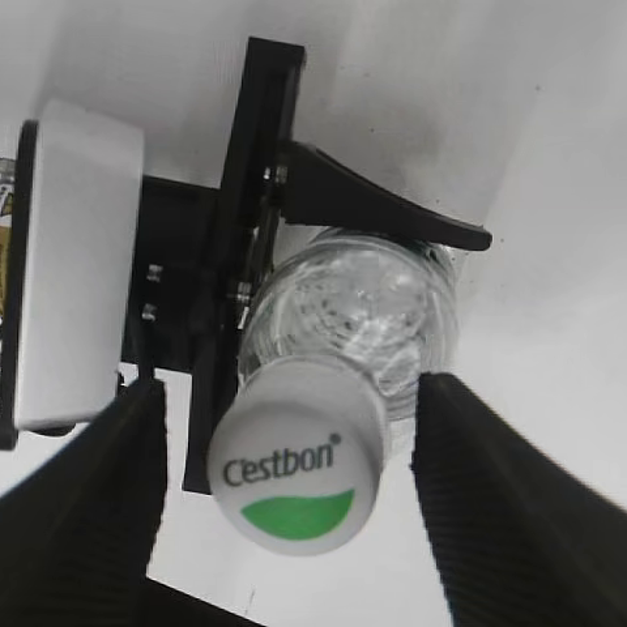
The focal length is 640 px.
The bottle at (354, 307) sits 6.6 inches from the camera.
The bottle lies to the gripper's right.
Seen from the camera, the white cap lies at a depth of 4.4 inches.
